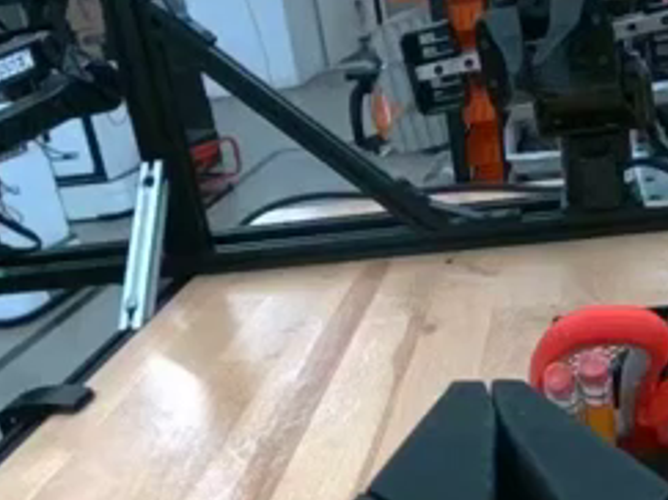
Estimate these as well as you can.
Input: distance from pixel (641, 320) to pixel (540, 358) in cm?
Output: 2.8
Input: How far is pixel (37, 67) located from pixel (287, 339) in cm?
Output: 43.2
Input: In this image, which is closer: pixel (518, 9) or pixel (37, 67)?
Output: pixel (518, 9)
Input: Depth to pixel (213, 377), please. In cm, please.
Output: 58.4
